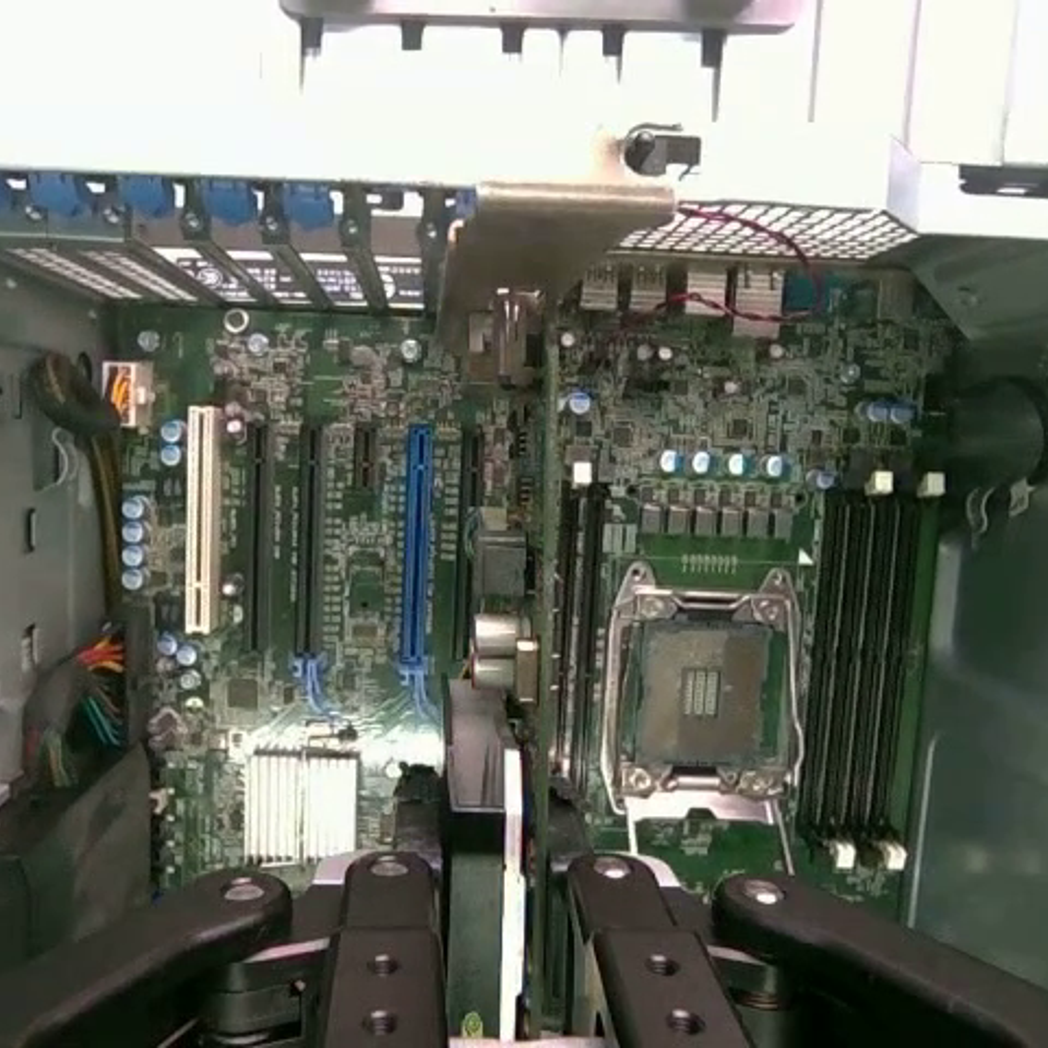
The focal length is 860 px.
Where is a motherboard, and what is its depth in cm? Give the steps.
Pixel: (680, 511)
Edges: (122, 566), (930, 595)
Span in the image = sqrt((930 - 122)^2 + (595 - 566)^2) = 809 px
Physical span ≈ 31.8 cm
Depth = focal length * physical span / span in the image = 860 * 31.8 / 809 = 33.8 cm
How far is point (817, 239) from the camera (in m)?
0.265
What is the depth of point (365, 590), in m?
0.338
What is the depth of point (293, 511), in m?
0.334
